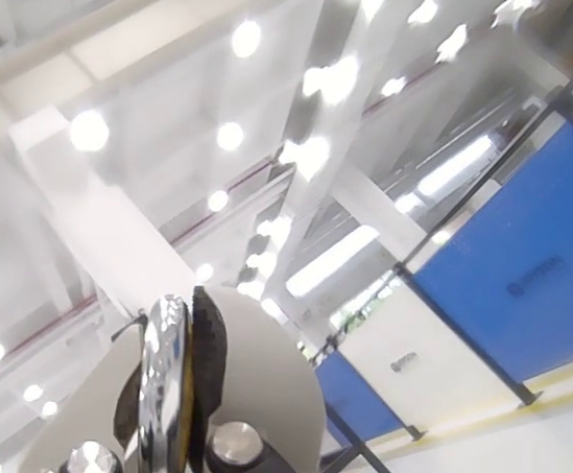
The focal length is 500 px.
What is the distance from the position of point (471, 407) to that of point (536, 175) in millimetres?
1679

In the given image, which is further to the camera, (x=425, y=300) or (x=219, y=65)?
(x=219, y=65)

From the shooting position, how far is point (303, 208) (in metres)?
6.175

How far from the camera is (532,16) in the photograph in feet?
22.324

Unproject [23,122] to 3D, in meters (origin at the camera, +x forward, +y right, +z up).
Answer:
(2.965, -1.591, 0.718)

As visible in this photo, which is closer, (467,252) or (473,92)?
(467,252)

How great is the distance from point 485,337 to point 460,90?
14.929ft

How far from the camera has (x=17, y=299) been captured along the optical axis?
4486 millimetres

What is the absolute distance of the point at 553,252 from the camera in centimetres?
265.3

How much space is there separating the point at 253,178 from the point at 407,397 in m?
3.104

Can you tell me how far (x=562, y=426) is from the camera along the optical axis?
255.9cm

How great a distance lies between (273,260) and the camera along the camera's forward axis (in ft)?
21.097

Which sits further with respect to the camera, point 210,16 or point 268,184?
point 268,184

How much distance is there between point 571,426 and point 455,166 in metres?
4.588

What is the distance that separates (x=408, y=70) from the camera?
20.418ft

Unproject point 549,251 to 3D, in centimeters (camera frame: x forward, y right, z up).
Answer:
(266.6, 124.0, -8.3)

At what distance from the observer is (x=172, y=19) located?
346.7 cm

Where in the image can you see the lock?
(158, 399)
